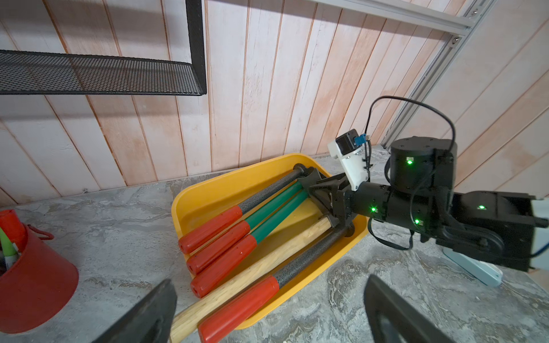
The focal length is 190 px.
Query: Which one is closer to the fingertips here, the red bucket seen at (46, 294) or the wooden handle seen at (186, 320)?
Result: wooden handle
